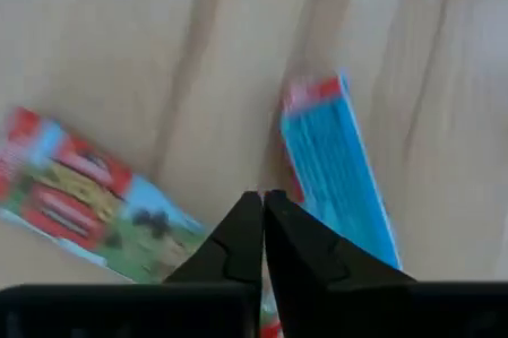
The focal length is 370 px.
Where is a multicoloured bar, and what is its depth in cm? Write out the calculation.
Pixel: (87, 206)
Edges: (68, 249), (117, 159)
Apparent span = sqrt((117 - 68)**2 + (249 - 159)**2) = 102 px
True span ~ 4.1 cm
Distance = focal length * true span / apparent span = 370 * 4.1 / 102 = 14.9 cm
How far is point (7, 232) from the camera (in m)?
0.150
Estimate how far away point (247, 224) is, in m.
0.082
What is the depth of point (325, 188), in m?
0.153
